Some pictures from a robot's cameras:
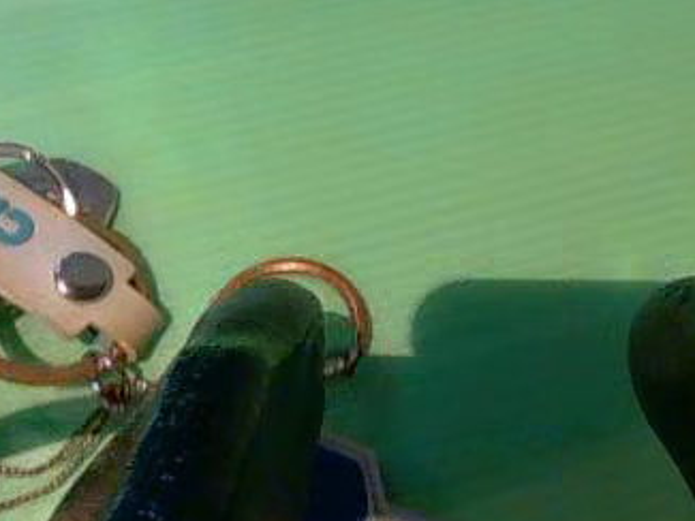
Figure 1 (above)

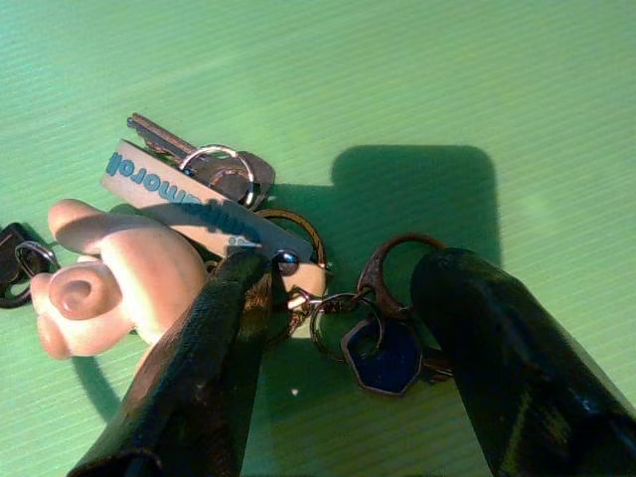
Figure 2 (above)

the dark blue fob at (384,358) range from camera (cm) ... 10.3
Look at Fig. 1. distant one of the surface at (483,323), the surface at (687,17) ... surface at (687,17)
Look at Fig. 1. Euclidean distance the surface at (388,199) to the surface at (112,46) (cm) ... 5.9
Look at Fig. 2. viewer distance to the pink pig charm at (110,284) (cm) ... 9.0
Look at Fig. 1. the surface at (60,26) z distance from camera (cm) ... 16.4
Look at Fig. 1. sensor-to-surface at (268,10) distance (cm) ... 16.5
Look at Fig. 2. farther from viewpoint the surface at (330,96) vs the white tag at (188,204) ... surface at (330,96)
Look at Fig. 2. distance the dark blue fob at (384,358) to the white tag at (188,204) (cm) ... 6.6
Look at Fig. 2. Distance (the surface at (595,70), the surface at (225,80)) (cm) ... 12.2
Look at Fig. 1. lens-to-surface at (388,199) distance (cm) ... 14.8
